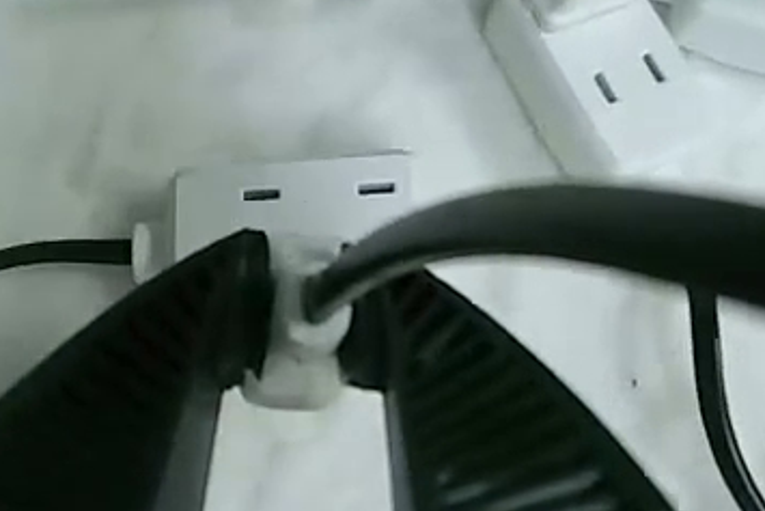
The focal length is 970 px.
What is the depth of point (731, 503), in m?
0.19
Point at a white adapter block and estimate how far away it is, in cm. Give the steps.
Location: (604, 87)
Endpoints: (527, 110), (664, 29)
Size in pixels = √((664 - 527)² + (110 - 29)²) = 159 px
Actual size ≈ 3.3 cm
Depth = focal length · actual size / size in pixels = 970 · 3.3 / 159 = 20.1 cm
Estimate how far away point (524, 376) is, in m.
0.10
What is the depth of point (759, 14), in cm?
20.7
